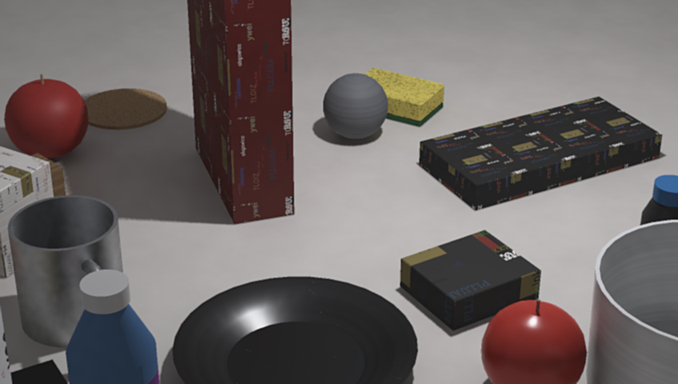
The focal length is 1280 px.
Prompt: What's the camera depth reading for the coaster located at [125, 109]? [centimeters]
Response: ~136.9 cm.

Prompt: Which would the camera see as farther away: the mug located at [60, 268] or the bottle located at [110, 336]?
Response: The mug.

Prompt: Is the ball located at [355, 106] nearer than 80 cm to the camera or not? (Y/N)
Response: N.

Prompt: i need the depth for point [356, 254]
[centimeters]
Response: ~112.7 cm.

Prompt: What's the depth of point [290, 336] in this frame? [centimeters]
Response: ~101.3 cm.

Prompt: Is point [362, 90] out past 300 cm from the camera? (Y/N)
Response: N.

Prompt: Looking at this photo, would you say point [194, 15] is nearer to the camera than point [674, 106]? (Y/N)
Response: Y.

